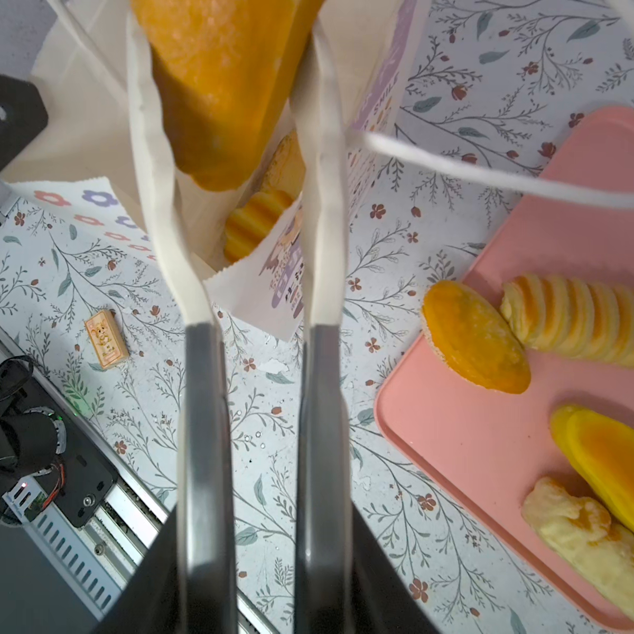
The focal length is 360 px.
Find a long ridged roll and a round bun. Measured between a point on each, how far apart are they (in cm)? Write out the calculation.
Long ridged roll: at (603, 324), depth ≈ 29.2 cm
Round bun: at (473, 342), depth ≈ 29.7 cm
Offset in the image plane ≈ 10.6 cm
Depth offset = 29.7 - 29.2 = 0.5 cm
Distance = sqrt(offset in the image plane^2 + depth offset^2) = sqrt(10.6^2 + 0.5^2) = 10.6 cm
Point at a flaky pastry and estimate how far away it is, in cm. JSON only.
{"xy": [608, 553], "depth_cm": 25.8}
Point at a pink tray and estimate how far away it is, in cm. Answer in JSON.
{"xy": [476, 439], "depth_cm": 33.6}
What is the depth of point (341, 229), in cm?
8.3
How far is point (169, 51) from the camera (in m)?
0.09
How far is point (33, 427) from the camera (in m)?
0.37
